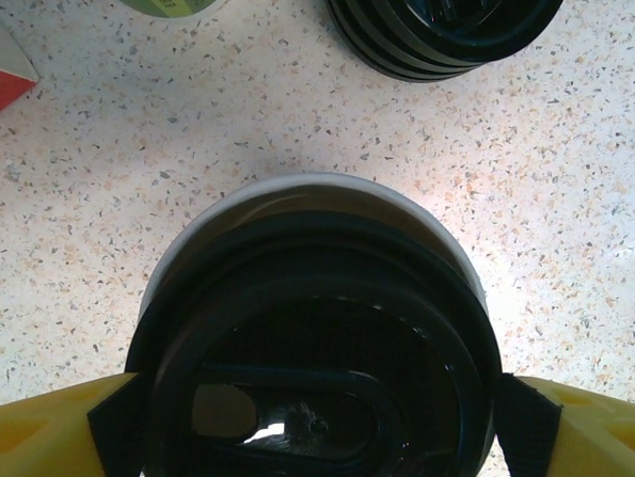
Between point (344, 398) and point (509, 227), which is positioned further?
point (509, 227)

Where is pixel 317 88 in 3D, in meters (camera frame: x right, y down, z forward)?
(0.000, -0.071, 0.198)

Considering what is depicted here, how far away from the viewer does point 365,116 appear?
20.1 cm

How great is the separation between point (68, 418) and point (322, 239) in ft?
0.180

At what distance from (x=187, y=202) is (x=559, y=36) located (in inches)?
7.76

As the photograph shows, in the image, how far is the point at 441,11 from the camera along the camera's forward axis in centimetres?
15.5

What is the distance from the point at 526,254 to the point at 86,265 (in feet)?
0.735

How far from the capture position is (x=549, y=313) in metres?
0.220

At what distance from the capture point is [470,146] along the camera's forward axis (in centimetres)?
20.5

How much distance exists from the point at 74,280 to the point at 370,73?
7.02 inches

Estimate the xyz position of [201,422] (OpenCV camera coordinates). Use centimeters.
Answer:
(-2.4, 3.8, 8.6)

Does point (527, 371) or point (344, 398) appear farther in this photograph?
point (527, 371)

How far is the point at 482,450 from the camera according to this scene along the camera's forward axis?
91 millimetres

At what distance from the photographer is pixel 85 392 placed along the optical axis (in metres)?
0.079

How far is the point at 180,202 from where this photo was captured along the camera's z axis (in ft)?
0.668

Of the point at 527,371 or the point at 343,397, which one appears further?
the point at 527,371

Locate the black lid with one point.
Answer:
(317,351)

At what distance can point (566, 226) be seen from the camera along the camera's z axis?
0.213m
